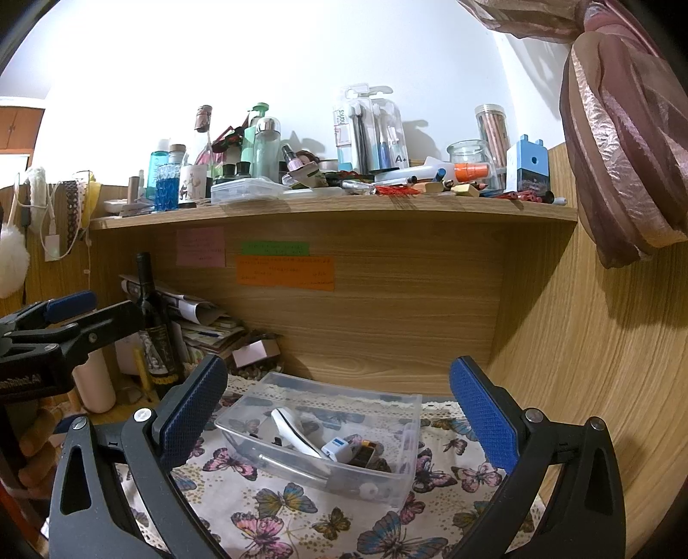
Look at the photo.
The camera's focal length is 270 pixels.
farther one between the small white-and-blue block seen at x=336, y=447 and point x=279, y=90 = point x=279, y=90
